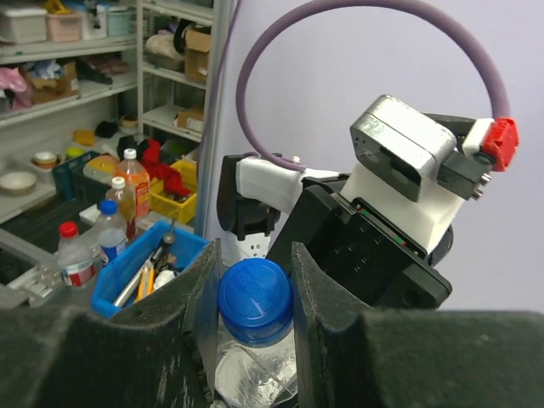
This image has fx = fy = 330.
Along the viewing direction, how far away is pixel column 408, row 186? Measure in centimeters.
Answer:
Depth: 15.7 cm.
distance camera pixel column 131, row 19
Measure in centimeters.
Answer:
238.3 cm from the camera.
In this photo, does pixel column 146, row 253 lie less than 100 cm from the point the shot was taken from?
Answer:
yes
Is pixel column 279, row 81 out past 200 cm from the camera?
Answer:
no
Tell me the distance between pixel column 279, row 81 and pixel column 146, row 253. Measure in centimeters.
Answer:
About 50.6 cm.
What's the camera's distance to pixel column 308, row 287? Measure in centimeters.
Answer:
About 9.2 cm.
